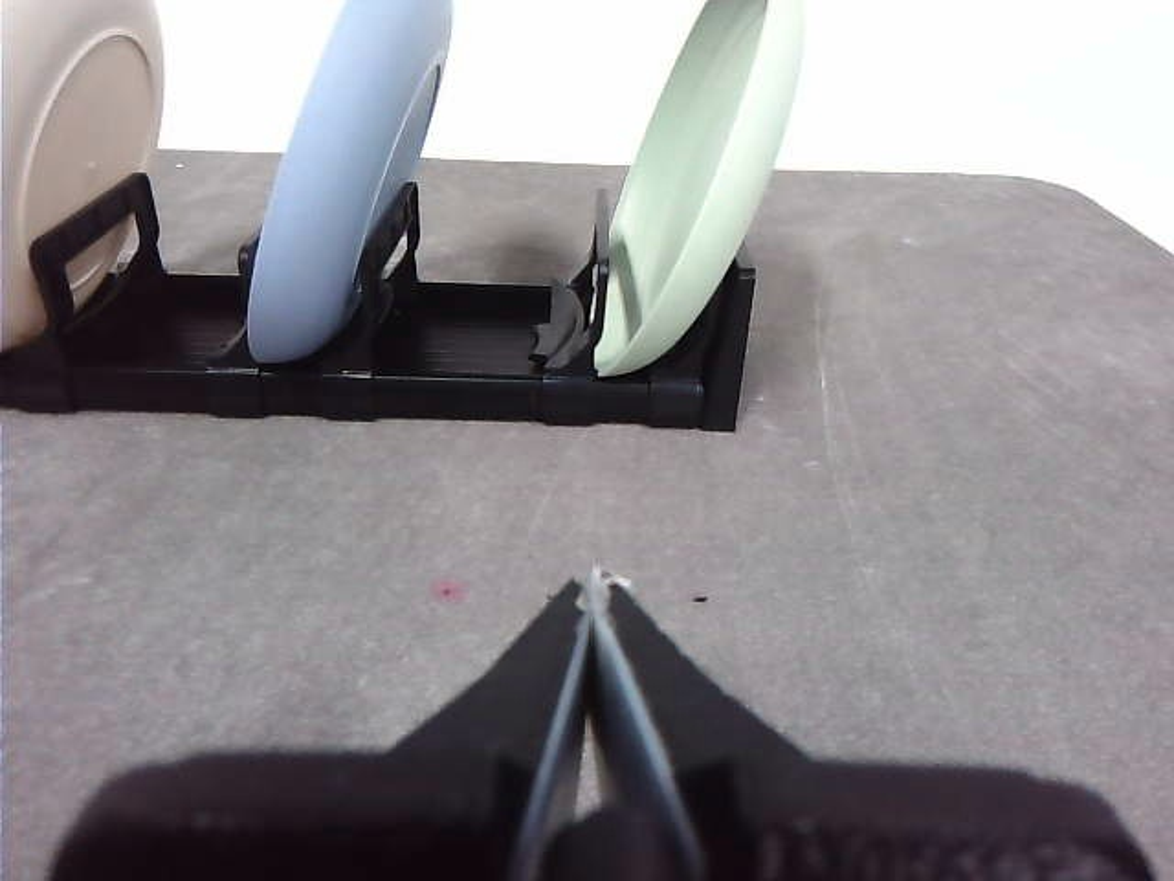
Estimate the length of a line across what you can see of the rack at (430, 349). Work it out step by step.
Real size: about 8.7 cm
Opposite edges: (375, 417), (380, 221)
Size in pixels = sqrt((380 - 375)^2 + (417 - 221)^2) = 196 px
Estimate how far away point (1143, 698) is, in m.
0.264
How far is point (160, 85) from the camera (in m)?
0.406
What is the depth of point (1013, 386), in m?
0.427
